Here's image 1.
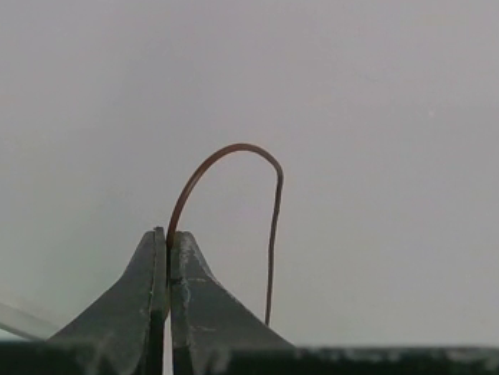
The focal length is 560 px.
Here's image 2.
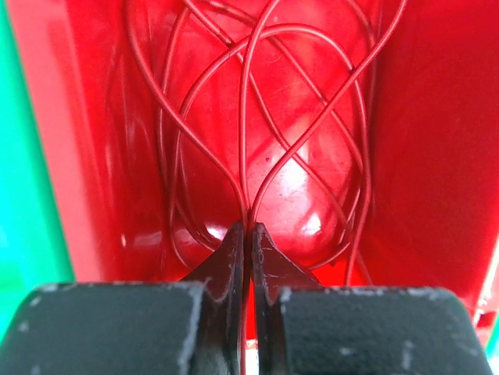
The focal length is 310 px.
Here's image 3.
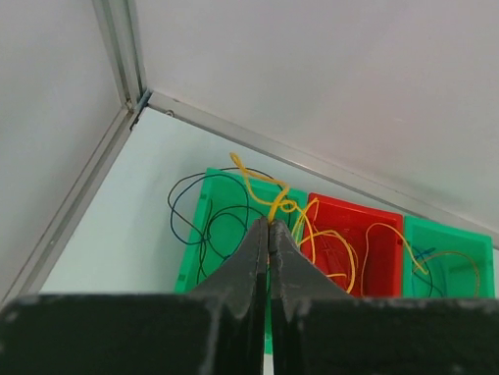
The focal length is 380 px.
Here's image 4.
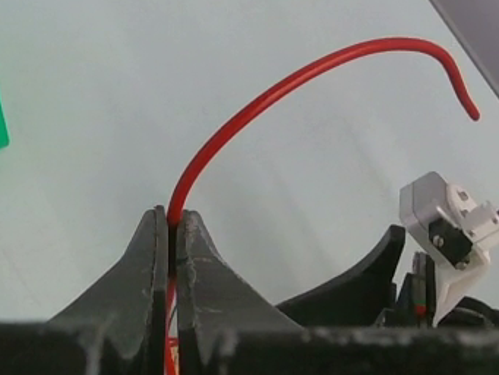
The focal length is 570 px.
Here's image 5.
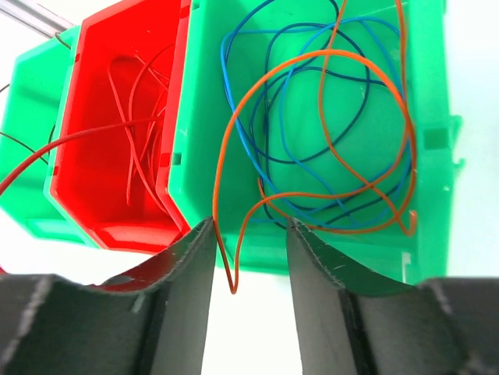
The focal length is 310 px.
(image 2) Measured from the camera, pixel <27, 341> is 3.1 cm away.
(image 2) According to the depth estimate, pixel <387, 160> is 13.2 cm from the camera.
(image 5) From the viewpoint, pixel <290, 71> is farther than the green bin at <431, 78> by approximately 10.2 cm.
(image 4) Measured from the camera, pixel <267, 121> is 63.2 cm away.
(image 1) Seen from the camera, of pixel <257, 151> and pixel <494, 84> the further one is pixel <257, 151>.
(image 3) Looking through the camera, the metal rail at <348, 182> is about 55.7 cm away.
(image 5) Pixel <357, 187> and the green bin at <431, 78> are 8.1 cm apart.
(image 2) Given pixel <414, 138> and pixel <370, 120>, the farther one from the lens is pixel <370, 120>.
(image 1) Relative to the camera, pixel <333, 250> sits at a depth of 47.1 cm.
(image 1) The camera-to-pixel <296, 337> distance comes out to 55.4 cm.
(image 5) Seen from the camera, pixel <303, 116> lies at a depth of 20.5 cm.
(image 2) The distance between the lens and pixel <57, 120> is 6.4 cm.
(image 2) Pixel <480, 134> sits 8.7 cm from the camera.
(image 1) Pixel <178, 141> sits 42.1 cm from the camera.
